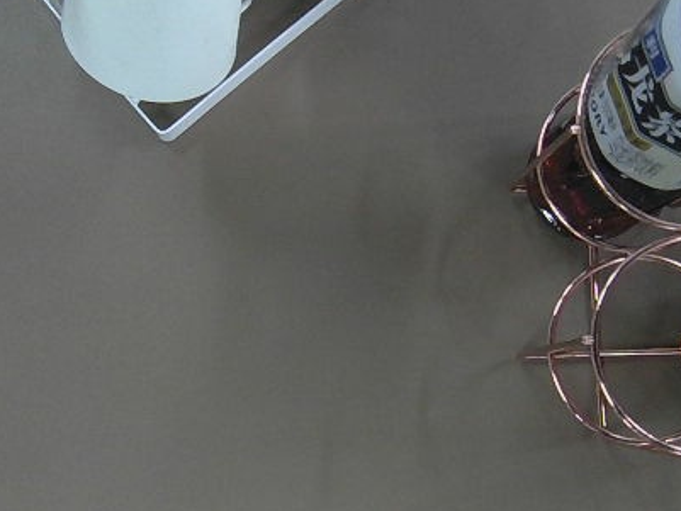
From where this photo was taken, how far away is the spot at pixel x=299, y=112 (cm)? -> 43.6 cm.
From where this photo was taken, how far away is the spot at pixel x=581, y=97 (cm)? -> 32.2 cm.
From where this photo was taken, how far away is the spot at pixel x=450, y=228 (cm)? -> 42.8 cm.
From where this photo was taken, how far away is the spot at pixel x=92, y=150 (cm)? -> 43.1 cm.
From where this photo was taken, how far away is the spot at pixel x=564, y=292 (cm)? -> 41.8 cm.
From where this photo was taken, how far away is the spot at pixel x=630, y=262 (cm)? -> 42.2 cm.
